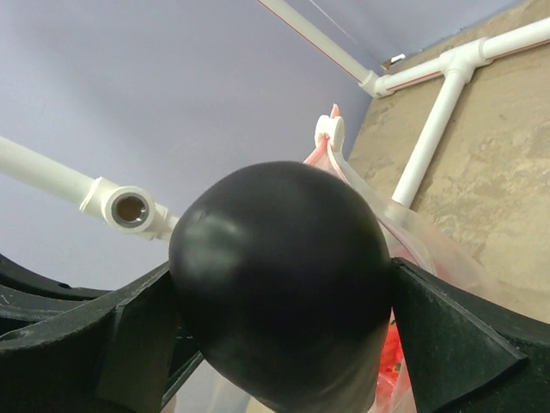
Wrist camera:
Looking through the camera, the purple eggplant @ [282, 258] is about 10.3 cm away.
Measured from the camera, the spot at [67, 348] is 7.9 cm away.
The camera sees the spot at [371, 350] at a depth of 11.9 cm.
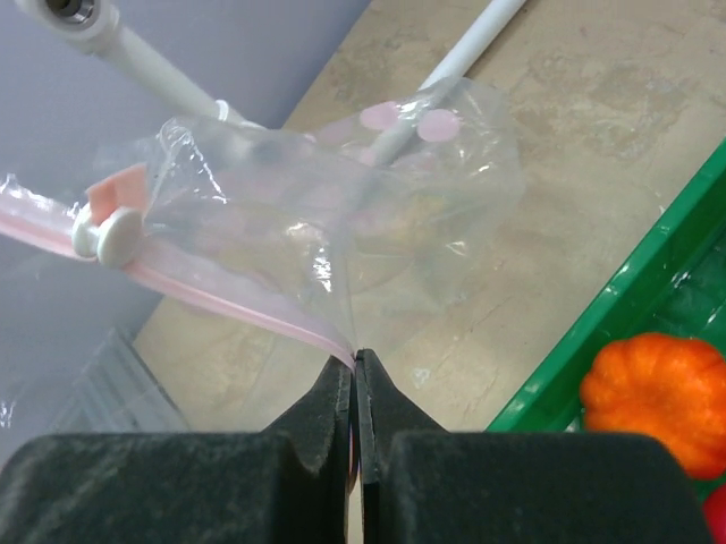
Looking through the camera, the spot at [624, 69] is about 40.6 cm away.
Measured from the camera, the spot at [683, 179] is 35.0 cm away.
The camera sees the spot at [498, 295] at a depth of 38.6 cm.
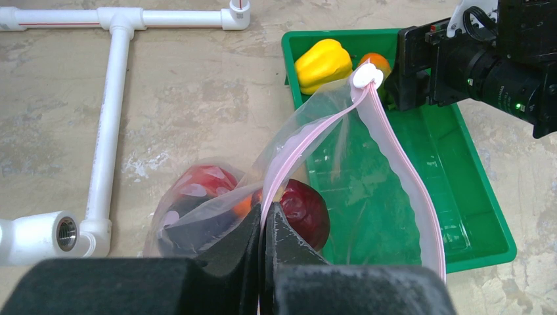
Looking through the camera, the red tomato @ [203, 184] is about 30.3 cm away.
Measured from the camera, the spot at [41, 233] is 20.5 cm away.
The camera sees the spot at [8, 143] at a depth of 38.6 cm.
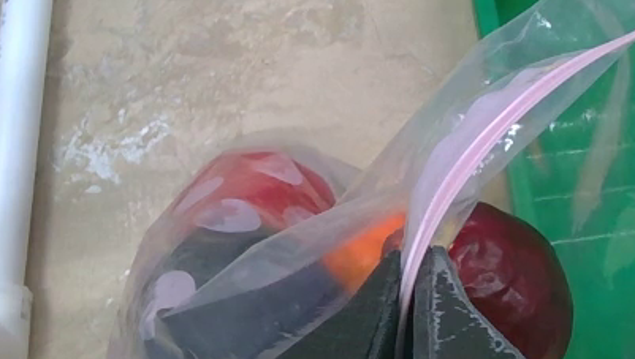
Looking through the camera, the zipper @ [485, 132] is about 14.0 cm away.
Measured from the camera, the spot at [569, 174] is 38.9 cm away.
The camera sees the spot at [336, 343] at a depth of 9.2 cm.
